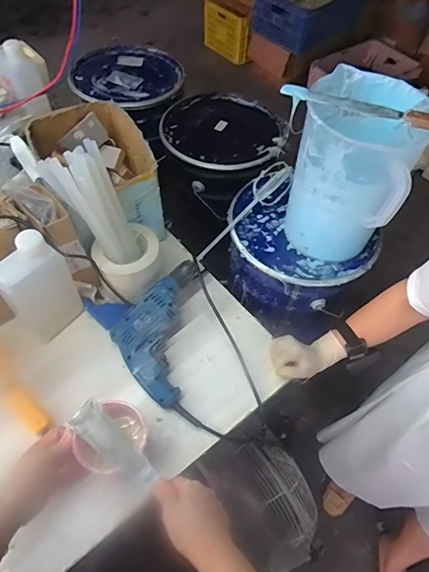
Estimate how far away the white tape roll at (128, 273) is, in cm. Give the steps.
Endpoints: (130, 223), (131, 302)
Real size ~ 15.0 cm
Size in the image = sqrt((131 - 130)**2 + (302 - 223)**2) = 79 px
Focal length ~ 400 px
Distance from the camera = focal length * real size / size in the image = 400 * 15.0 / 79 = 75.9 cm
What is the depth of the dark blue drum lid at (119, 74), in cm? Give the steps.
Endpoints: (69, 74), (183, 82)
Real size ~ 30.2 cm
Size in the image = sqrt((183 - 69)**2 + (82 - 74)**2) = 114 px
Distance from the camera = focal length * real size / size in the image = 400 * 30.2 / 114 = 106.0 cm
